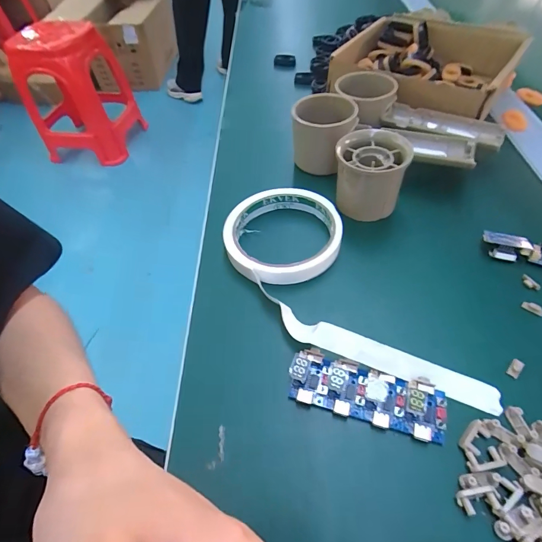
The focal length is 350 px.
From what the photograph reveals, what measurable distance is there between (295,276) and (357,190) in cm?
9.5

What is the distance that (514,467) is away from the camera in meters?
0.178

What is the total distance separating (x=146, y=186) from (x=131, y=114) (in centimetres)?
30.8

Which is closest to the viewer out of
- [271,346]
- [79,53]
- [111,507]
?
[111,507]

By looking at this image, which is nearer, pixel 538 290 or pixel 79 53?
pixel 538 290

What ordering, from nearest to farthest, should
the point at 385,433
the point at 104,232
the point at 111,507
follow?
the point at 111,507 → the point at 385,433 → the point at 104,232

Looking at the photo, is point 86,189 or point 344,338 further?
point 86,189

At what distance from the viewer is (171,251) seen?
1.892 m

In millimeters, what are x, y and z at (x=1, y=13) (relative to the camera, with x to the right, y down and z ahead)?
(-1319, -1261, 1710)

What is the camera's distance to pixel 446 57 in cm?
41.1

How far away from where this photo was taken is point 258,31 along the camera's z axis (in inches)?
28.24

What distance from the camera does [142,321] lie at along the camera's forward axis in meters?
1.982

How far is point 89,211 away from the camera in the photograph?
1.784 meters

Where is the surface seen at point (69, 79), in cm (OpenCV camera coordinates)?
(-72.5, -68.9, 125.8)

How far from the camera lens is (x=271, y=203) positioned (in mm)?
306

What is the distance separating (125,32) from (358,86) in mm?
1684

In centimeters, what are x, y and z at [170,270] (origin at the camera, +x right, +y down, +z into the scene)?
(-55.7, -0.2, 193.4)

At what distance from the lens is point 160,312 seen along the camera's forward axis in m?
2.004

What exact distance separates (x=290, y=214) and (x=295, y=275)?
0.079 metres

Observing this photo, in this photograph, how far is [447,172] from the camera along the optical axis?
30.2 cm

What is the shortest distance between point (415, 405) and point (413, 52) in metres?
0.389

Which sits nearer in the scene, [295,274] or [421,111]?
[295,274]

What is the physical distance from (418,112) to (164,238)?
1660 millimetres
